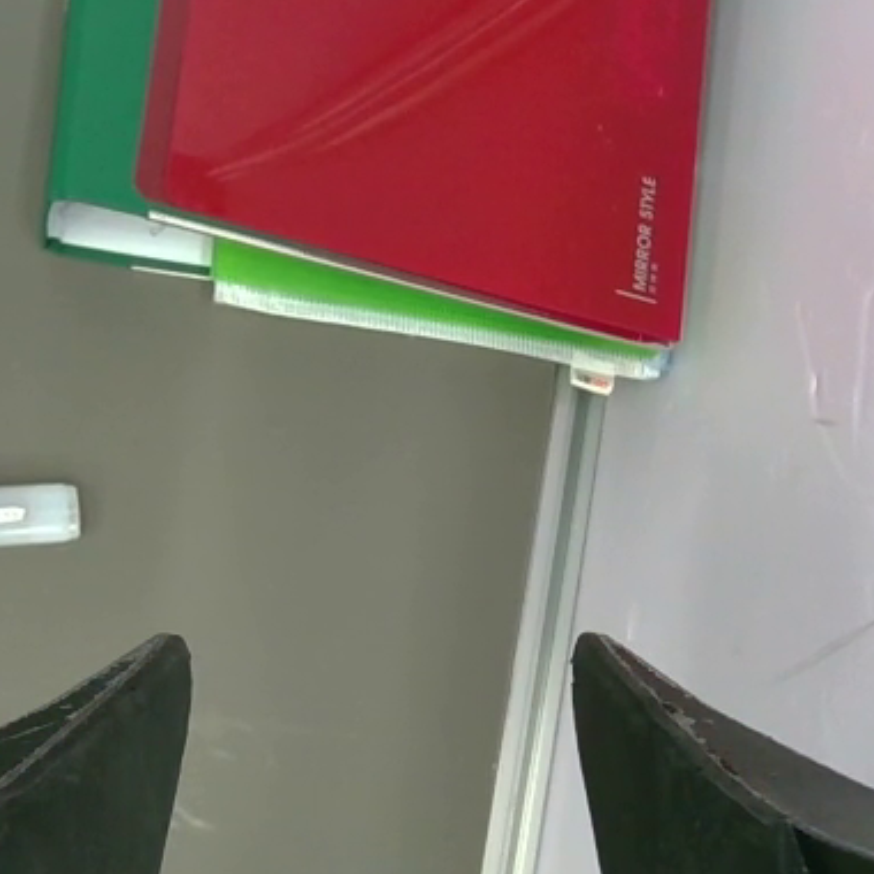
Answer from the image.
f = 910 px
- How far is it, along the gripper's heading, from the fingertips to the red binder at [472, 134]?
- Approximately 28.6 centimeters.
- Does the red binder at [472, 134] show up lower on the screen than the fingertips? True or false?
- False.
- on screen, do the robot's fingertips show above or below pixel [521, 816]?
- Above.
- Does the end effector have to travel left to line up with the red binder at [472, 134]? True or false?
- false
